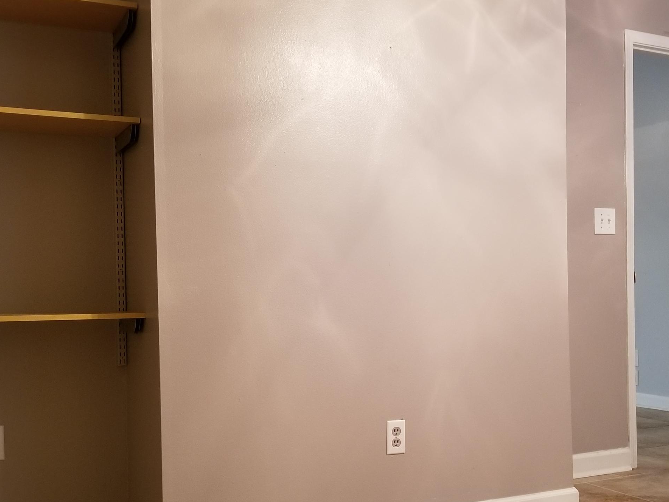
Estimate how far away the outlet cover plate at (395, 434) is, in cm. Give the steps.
Edges: (396, 419), (395, 454)
Physical span ≈ 11.9 cm
Span in the image = √((396 - 395)² + (454 - 419)²) = 35 px
Focal length ≈ 790 px
Depth = focal length · physical span / span in the image = 790 · 11.9 / 35 = 268.6 cm
